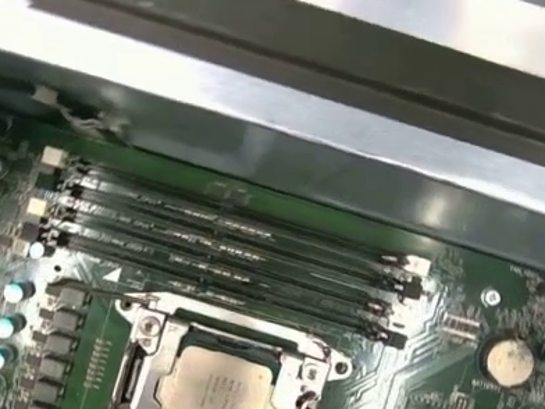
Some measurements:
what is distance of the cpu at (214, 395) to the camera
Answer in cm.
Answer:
Approx. 22.0 centimeters.
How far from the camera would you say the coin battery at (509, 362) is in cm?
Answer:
Approx. 23.6 centimeters.
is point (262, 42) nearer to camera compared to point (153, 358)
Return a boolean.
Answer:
True
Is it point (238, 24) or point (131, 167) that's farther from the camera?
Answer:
Point (131, 167).
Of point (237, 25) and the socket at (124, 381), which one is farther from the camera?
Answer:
The socket at (124, 381).
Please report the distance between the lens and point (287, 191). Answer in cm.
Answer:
Approx. 22.9 centimeters.
